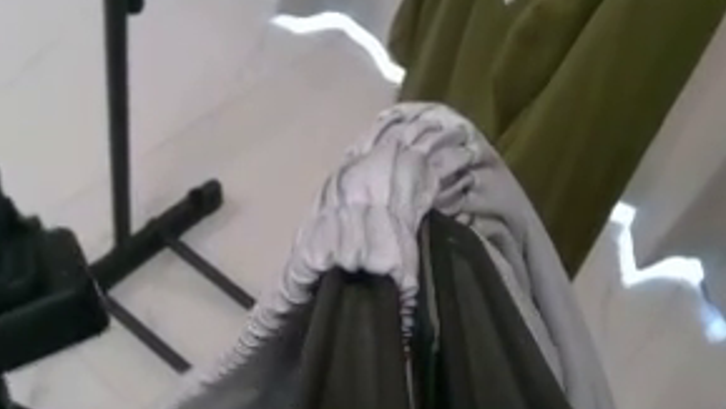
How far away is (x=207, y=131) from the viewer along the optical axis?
55.24 inches

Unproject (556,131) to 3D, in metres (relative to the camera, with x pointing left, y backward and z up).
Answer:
(-0.105, -0.451, 0.040)

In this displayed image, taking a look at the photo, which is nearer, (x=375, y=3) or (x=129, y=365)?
(x=129, y=365)

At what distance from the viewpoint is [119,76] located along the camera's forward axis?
3.005 ft

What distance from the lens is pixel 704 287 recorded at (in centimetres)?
136.7

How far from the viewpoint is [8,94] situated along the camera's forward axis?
4.452 ft

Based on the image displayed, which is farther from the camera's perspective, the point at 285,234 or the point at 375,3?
the point at 375,3

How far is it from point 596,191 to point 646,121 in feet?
0.167

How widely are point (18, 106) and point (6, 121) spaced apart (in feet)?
0.131

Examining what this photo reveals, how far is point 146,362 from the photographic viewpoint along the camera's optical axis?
3.584 ft

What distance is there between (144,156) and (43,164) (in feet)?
0.521

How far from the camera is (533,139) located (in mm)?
464

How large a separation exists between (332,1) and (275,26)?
0.403ft

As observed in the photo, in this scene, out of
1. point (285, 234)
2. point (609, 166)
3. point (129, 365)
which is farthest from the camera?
point (285, 234)

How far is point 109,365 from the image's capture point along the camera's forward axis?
3.538ft

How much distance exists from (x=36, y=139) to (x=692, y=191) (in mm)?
1044

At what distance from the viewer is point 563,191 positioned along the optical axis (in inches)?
18.36

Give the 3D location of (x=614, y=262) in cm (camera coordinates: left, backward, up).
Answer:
(-42.7, -139.5, -9.8)

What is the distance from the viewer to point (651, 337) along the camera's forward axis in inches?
51.66

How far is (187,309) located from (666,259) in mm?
790

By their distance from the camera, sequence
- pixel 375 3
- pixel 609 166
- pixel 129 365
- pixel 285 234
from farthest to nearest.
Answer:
pixel 375 3 → pixel 285 234 → pixel 129 365 → pixel 609 166

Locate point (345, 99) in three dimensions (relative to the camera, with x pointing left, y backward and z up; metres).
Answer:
(0.034, -1.523, 0.196)

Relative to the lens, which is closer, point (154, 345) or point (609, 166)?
point (609, 166)
